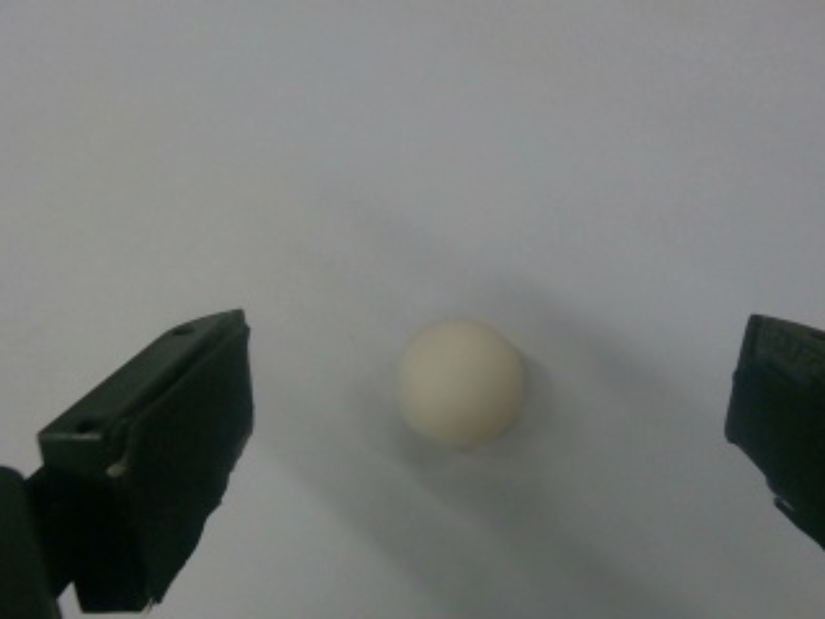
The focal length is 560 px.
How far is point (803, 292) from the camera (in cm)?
20.6
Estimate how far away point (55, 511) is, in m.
0.061
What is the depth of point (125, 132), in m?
0.248
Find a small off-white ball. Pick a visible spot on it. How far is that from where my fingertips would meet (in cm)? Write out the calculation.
Where the fingertips would meet: at (476, 341), depth ≈ 11.2 cm
Small off-white ball: at (462, 367), depth ≈ 15.9 cm
Forward = object depth - fingertip depth = 15.9 - 11.2 = 4.7 cm
Right of the fingertips ≈ 0.0 cm
Down from the fingertips ≈ 1.0 cm
Total distance = sqrt(forward^2 + right^2 + down^2) = sqrt(4.7^2 + 0.0^2 + 1.0^2) = 4.8 cm
